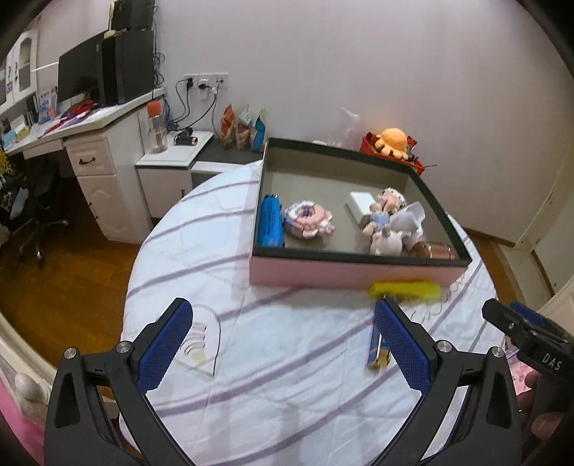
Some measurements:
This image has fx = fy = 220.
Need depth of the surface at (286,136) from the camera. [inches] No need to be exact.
Maybe 45 in.
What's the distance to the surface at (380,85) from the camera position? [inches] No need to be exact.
The depth is 34 in.
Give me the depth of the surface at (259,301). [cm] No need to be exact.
That's 21 cm.
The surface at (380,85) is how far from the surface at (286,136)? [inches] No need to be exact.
It comes to 24 in.
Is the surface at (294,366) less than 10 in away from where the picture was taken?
yes
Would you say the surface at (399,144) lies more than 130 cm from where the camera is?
no
